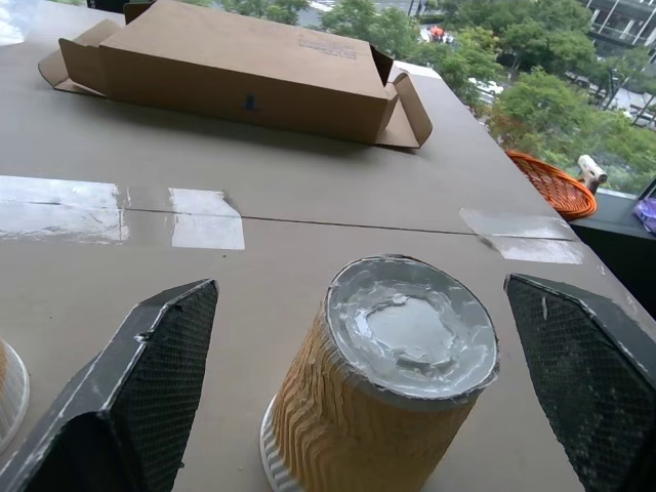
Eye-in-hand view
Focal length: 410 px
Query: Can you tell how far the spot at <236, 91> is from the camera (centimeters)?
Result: Roughly 33.6 cm.
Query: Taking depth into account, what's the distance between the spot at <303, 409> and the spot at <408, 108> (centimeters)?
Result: Roughly 37.7 cm.
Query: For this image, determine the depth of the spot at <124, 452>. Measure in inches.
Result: Roughly 2.4 in.
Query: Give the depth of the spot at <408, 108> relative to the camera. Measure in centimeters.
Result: Roughly 43.1 cm.
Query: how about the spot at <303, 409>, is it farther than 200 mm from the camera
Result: No.
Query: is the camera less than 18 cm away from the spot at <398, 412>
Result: Yes.
